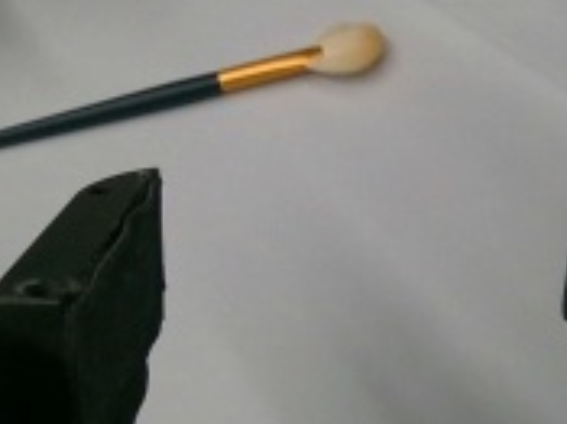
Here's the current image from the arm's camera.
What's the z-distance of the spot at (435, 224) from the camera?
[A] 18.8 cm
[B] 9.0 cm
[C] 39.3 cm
[A] 18.8 cm
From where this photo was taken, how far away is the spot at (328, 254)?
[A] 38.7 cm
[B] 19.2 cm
[B] 19.2 cm
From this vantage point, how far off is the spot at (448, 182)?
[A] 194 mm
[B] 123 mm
[A] 194 mm
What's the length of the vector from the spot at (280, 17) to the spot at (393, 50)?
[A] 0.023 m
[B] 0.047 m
[B] 0.047 m
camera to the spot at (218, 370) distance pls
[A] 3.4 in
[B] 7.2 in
[B] 7.2 in
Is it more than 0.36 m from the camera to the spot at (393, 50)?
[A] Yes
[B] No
[B] No
